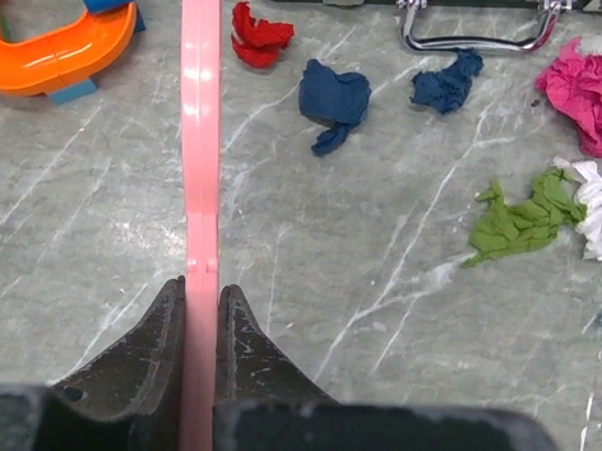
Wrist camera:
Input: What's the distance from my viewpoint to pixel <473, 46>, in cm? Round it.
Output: The depth is 40 cm.
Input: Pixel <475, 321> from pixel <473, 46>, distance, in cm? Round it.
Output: Around 19 cm.
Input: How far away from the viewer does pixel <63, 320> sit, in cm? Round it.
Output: Roughly 36 cm.
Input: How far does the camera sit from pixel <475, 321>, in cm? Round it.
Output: Its depth is about 38 cm.
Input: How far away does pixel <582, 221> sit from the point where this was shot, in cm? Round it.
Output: Approximately 38 cm.
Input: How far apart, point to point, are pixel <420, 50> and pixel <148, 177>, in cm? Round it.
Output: ~21 cm
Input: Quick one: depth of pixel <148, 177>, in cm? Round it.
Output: Pixel <148, 177> sits about 38 cm away.
